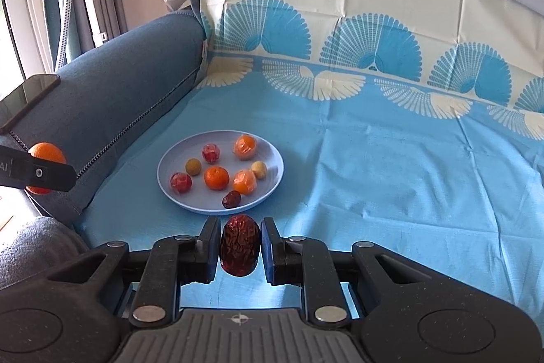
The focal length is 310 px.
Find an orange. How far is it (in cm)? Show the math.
Pixel: (217, 178)
Opposite edges: (203, 178), (229, 178)
Size in the image = 229 - 203 = 26 px
Physical size ≈ 3.8 cm
Distance from the camera = focal length * physical size / size in the image = 310 * 3.8 / 26 = 45.3 cm
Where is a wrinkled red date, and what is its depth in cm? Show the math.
Pixel: (242, 237)
Opposite edges: (234, 275), (246, 215)
Size in the image = sqrt((246 - 234)^2 + (275 - 215)^2) = 61 px
Physical size ≈ 2.6 cm
Distance from the camera = focal length * physical size / size in the image = 310 * 2.6 / 61 = 13.2 cm
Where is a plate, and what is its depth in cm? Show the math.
Pixel: (201, 200)
Opposite edges: (157, 172), (282, 172)
Size in the image = 282 - 157 = 125 px
Physical size ≈ 19.7 cm
Distance from the camera = focal length * physical size / size in the image = 310 * 19.7 / 125 = 48.9 cm
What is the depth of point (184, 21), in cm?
78.1
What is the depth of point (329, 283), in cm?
6.9
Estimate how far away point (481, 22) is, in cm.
56.7
